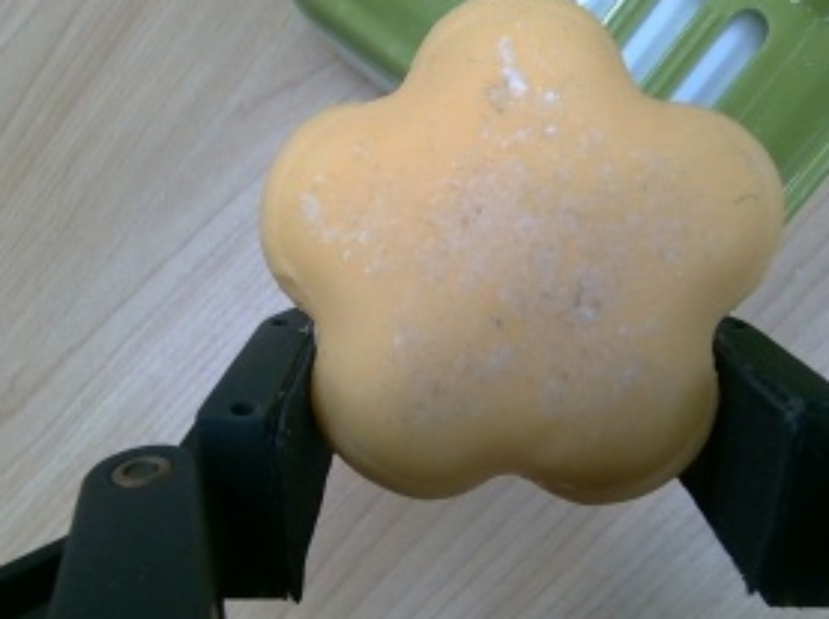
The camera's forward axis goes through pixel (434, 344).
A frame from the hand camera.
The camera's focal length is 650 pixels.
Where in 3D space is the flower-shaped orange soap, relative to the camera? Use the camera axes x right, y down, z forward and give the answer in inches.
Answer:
(0.4, -0.6, 2.8)
